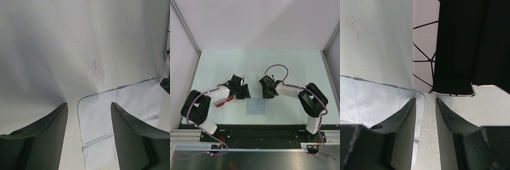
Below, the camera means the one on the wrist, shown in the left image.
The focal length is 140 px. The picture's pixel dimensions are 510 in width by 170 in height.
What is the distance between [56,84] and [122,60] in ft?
0.260

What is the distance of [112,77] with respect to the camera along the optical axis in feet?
0.534

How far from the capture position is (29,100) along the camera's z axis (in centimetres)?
13.6

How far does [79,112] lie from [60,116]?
52 mm

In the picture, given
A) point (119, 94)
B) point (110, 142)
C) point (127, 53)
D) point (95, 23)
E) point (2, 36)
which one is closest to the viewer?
point (2, 36)

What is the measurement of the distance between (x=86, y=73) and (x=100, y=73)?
16 millimetres

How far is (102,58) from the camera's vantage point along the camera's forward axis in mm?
149

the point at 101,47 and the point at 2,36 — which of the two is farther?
the point at 101,47

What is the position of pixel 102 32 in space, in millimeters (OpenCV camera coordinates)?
(18, -52, 138)

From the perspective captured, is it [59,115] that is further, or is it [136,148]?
[59,115]

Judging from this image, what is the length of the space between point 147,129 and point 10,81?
0.114m

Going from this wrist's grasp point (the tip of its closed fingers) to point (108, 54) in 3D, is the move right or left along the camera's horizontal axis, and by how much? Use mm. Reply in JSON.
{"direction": "right", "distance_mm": 21}

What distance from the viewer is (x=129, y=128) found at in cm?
7.9

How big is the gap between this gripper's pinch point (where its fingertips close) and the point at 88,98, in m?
0.013

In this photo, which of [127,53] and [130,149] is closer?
[130,149]

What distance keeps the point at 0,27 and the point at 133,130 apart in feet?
0.384

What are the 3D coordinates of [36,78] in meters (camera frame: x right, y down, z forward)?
(-0.045, -0.006, 0.131)

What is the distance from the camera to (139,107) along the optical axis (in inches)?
8.01

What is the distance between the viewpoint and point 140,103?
0.658 feet

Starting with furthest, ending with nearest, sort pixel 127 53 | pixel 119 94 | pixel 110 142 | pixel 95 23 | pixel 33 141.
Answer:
pixel 110 142 → pixel 119 94 → pixel 127 53 → pixel 95 23 → pixel 33 141

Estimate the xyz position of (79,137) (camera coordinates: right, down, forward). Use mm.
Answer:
(-7, 69, 181)

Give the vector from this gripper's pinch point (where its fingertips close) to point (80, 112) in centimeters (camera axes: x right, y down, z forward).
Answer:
(-0.9, 1.4, 1.6)

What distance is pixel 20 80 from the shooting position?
126mm

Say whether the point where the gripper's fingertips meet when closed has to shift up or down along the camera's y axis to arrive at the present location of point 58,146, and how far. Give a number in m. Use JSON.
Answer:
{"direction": "down", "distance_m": 0.028}

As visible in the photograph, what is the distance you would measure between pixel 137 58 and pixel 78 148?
14.2 centimetres

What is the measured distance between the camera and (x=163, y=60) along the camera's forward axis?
7.28 inches

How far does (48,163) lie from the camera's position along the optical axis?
83mm
